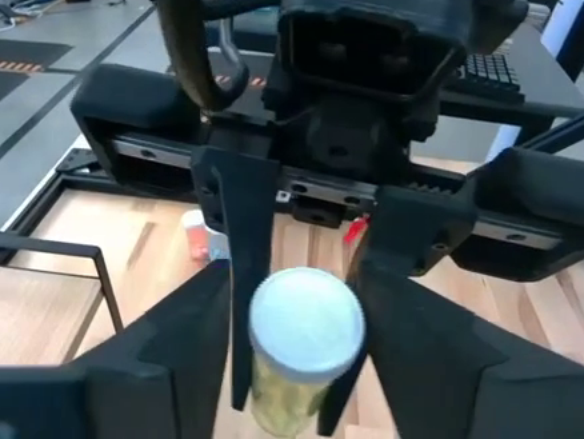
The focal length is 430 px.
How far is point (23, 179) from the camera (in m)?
1.987
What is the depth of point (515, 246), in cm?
17.2
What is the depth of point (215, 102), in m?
0.123
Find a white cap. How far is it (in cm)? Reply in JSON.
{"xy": [308, 324], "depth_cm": 9.7}
